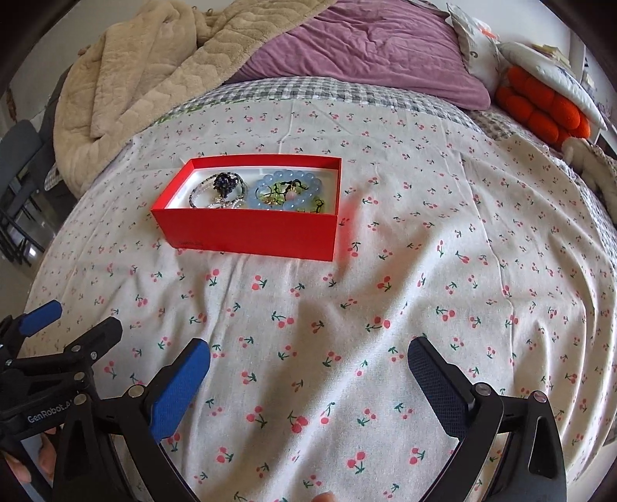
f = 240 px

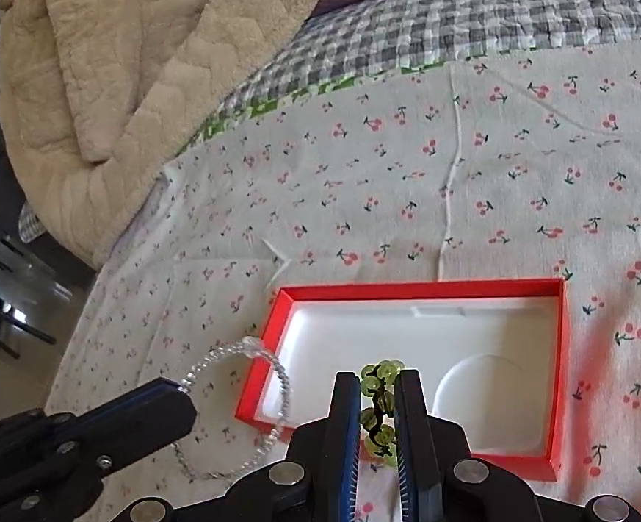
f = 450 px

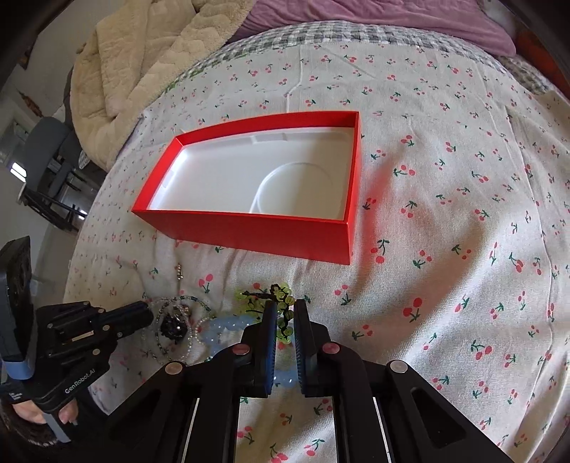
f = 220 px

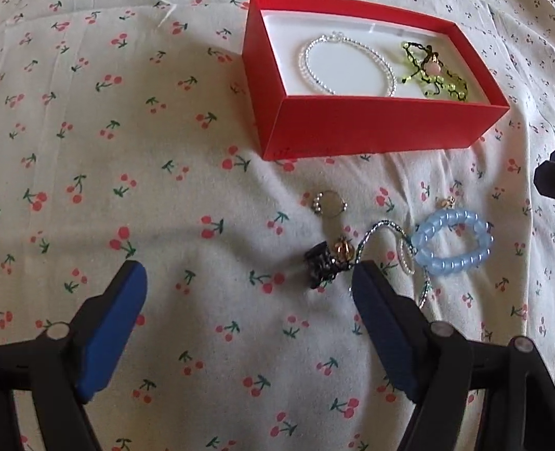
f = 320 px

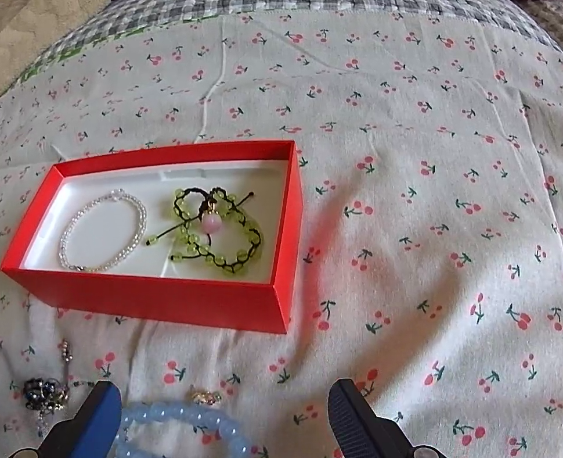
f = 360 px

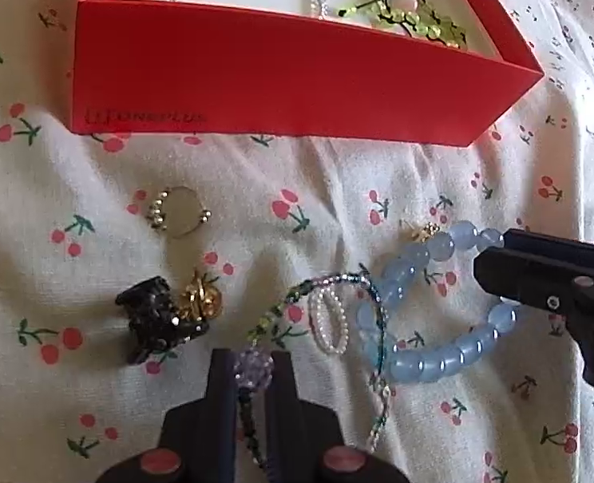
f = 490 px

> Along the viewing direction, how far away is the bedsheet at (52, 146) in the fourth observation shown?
About 15.5 cm from the camera.
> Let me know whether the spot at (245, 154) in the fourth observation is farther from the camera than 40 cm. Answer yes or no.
No
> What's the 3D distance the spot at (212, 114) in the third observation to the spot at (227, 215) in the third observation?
I get 22.9 cm.
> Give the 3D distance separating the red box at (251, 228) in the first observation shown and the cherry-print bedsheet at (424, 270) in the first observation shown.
It comes to 15.7 cm.
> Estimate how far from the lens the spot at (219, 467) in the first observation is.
It's roughly 12.1 cm from the lens.
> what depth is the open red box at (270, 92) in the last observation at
I'd estimate 15.6 cm.
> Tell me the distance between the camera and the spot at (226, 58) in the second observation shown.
Roughly 60.0 cm from the viewpoint.
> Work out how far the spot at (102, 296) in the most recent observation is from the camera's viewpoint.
Somewhere near 13.2 cm.
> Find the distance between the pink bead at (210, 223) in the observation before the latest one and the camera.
18.9 cm from the camera.
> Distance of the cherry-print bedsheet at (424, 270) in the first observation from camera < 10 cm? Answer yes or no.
No
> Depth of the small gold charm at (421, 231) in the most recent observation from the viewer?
I'd estimate 19.6 cm.
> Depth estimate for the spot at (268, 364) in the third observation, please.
Approximately 7.4 cm.
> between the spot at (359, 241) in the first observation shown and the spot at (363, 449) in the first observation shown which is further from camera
I'd go with the spot at (359, 241) in the first observation shown.
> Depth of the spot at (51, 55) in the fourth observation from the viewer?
I'd say 16.8 cm.
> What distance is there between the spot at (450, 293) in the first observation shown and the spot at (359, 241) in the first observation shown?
10.1 cm or so.
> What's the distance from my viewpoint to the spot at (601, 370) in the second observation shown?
Depth: 20.9 cm.
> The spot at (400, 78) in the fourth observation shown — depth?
About 18.5 cm from the camera.
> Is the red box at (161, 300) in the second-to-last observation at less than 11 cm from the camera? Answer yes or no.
No
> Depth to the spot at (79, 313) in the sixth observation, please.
That's 12.7 cm.
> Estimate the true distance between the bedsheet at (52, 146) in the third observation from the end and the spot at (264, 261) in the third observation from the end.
Around 14.5 cm, point to point.
